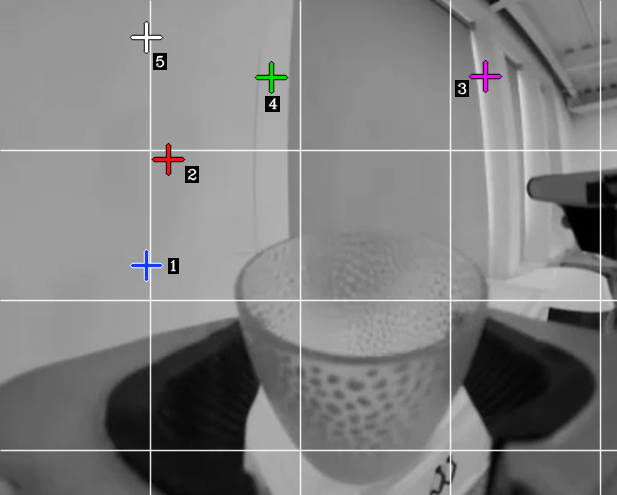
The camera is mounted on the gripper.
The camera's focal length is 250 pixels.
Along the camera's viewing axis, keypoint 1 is 25.1 in out.
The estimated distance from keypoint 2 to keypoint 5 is 14.3 in.
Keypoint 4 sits 26.4 in from the camera.
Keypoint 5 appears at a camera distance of 19.6 in.
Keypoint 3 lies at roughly 52.0 in from the camera.
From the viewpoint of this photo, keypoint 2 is 24.0 in away.
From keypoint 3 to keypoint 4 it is 68.9 in.
